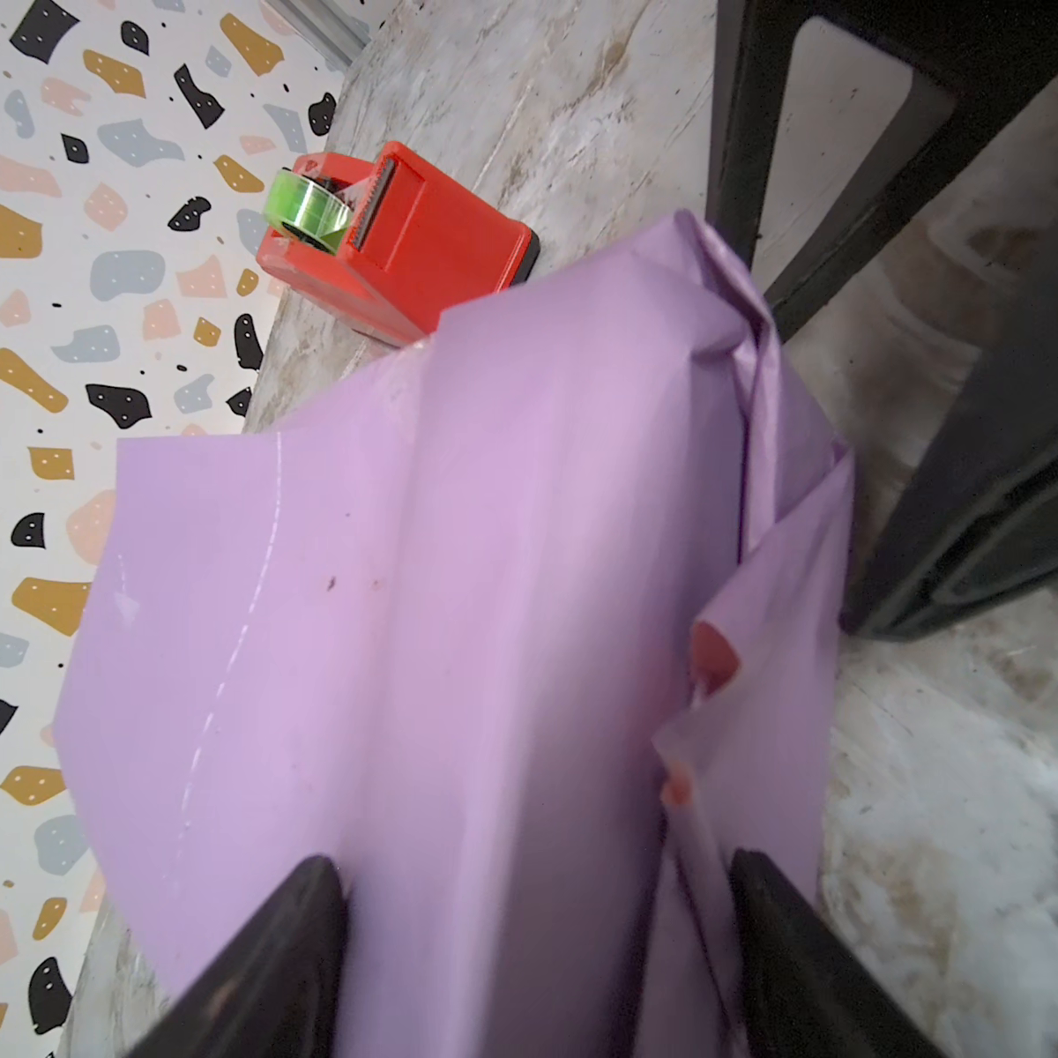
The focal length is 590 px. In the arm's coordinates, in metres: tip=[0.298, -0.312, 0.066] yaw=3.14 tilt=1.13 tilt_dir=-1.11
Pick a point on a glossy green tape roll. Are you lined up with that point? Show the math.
Glossy green tape roll: pixel (301, 207)
Spot straight below the gripper: (534, 902)
Gap right in the picture ≈ -0.114 m
Gap up in the picture ≈ 0.254 m
Picture right, in the arm's axes = (cos(yaw), sin(yaw)) = (cos(3.14), sin(3.14)) = (-1.000, 0.002)
Picture up, in the arm's axes = (-sin(yaw), cos(yaw)) = (-0.002, -1.000)
Move = gap right × picture right + gap up × picture up = -0.114 × (-1.000, 0.002) + 0.254 × (-0.002, -1.000) = (0.113, -0.254) m
Goal = tip + move = (0.298, -0.312) + (0.113, -0.254) = (0.411, -0.566) m
Distance to move = √(0.113² + (-0.254)²) = 0.278 m
Lined up (within 0.02 m)? 0.278 ≥ 0.02, so no
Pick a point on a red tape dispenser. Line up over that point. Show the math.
Red tape dispenser: pixel (384, 240)
Spot straight below the gripper: (534, 902)
Gap right in the picture ≈ -0.062 m
Gap up in the picture ≈ 0.199 m
Picture right, in the arm's axes = (cos(yaw), sin(yaw)) = (cos(3.14), sin(3.14)) = (-1.000, 0.002)
Picture up, in the arm's axes = (-sin(yaw), cos(yaw)) = (-0.002, -1.000)
Move = gap right × picture right + gap up × picture up = -0.062 × (-1.000, 0.002) + 0.199 × (-0.002, -1.000) = (0.062, -0.199) m
Goal = tip + move = (0.298, -0.312) + (0.062, -0.199) = (0.360, -0.511) m
Distance to move = √(0.062² + (-0.199)²) = 0.208 m
Lined up already (within 0.02 m)? 0.208 ≥ 0.02, so no
